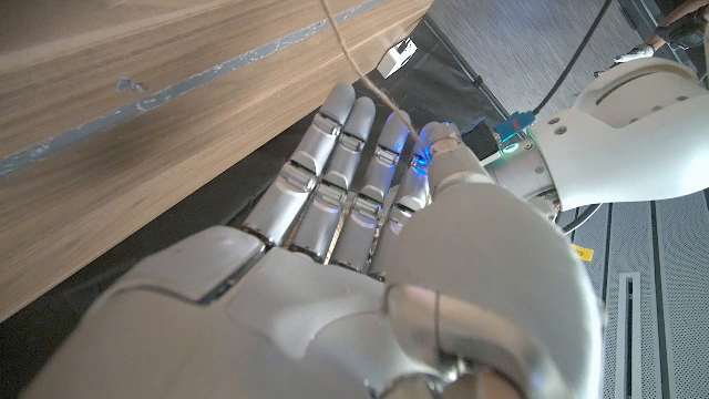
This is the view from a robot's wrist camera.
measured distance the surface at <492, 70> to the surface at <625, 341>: 168.1 centimetres
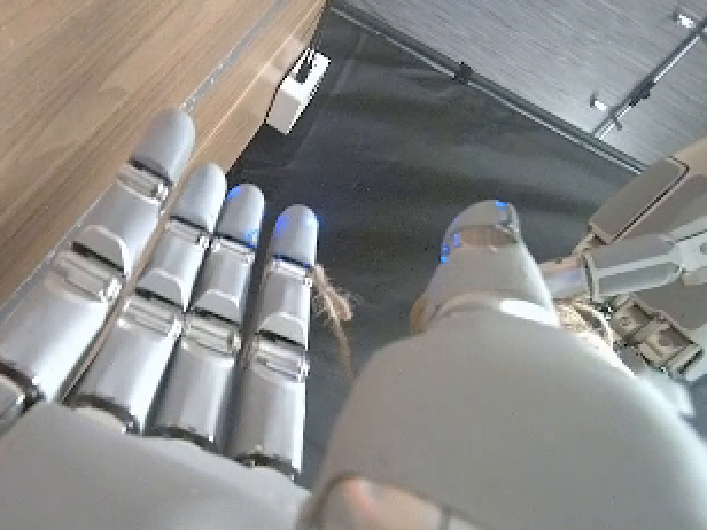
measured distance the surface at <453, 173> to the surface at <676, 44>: 139.2 centimetres
